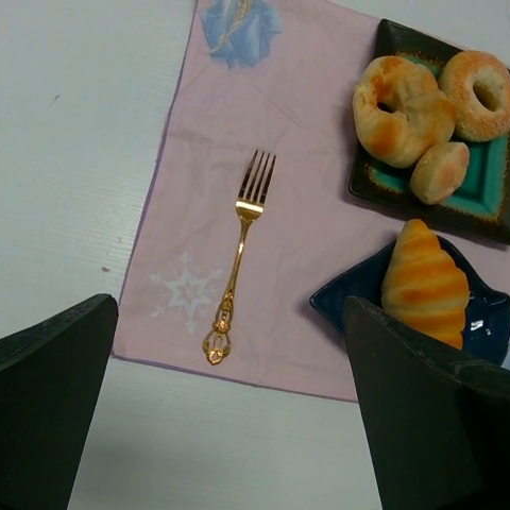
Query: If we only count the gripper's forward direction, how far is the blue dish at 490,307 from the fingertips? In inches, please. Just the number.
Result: 5.8
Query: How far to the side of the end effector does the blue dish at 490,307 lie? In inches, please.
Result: 10.0 to the right
